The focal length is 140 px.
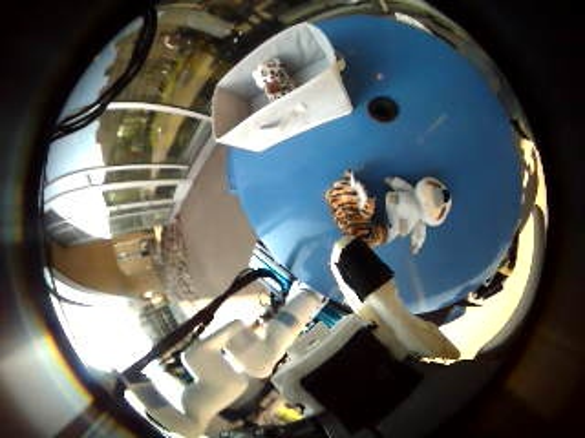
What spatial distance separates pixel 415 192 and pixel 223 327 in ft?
1.773

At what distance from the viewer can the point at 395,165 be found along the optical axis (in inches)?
9.76

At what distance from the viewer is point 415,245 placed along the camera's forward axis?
201 mm

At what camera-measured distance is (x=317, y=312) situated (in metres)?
0.459

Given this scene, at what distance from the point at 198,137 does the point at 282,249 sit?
221.4 centimetres

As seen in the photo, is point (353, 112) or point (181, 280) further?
point (181, 280)

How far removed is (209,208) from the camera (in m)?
2.137

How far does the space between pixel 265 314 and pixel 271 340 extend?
0.477m

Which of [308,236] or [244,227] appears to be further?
[244,227]

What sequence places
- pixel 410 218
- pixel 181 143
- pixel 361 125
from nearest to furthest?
1. pixel 410 218
2. pixel 361 125
3. pixel 181 143

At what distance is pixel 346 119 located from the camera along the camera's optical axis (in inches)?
11.22

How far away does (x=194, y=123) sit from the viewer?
4.554 feet

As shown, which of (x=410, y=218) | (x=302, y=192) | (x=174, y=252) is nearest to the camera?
(x=410, y=218)

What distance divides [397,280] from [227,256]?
86.50 inches

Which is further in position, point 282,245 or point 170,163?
point 170,163

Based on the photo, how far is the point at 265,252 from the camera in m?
0.561

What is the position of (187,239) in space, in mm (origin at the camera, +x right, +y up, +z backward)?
(-2707, -637, -3060)

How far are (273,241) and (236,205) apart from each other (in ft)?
4.657

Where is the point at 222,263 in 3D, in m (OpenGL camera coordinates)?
(-1.184, -0.823, -2.152)

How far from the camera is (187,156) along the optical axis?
189.2 cm

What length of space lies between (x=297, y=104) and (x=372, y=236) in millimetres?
295

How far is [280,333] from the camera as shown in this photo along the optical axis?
0.311 m

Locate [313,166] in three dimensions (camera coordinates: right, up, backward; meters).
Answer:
(0.057, 0.128, -0.353)
